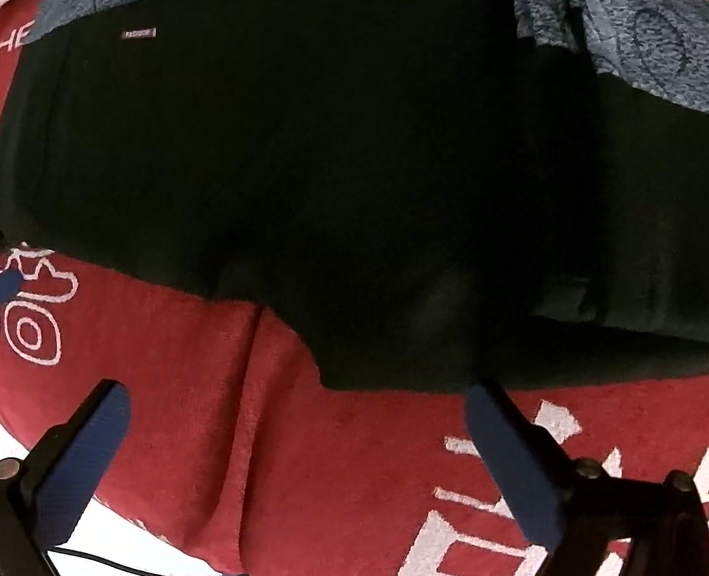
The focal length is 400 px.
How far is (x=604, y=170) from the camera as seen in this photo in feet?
0.362

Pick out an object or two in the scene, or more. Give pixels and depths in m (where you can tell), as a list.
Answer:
- dark cable (151, 572)
- red blanket (190, 385): 0.199 m

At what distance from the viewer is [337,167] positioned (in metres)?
0.156

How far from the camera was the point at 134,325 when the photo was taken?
198 millimetres

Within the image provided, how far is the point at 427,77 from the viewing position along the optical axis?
0.144 metres

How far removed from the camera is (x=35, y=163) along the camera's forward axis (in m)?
0.179

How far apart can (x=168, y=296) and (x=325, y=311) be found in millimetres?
95

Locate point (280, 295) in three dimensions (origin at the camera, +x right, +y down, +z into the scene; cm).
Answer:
(-3.1, 0.3, 16.6)

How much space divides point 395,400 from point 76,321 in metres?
0.195

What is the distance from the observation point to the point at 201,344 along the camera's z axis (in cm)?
19.7

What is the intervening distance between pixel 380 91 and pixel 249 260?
0.092 meters

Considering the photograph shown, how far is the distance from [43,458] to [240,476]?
0.159 m

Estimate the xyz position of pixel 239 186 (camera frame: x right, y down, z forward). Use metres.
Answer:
(-0.050, -0.045, 0.166)

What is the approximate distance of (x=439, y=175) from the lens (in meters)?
0.144

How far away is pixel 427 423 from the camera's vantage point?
16.7 centimetres

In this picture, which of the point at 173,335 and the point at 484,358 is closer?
the point at 484,358

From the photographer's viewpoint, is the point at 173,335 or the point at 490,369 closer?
the point at 490,369
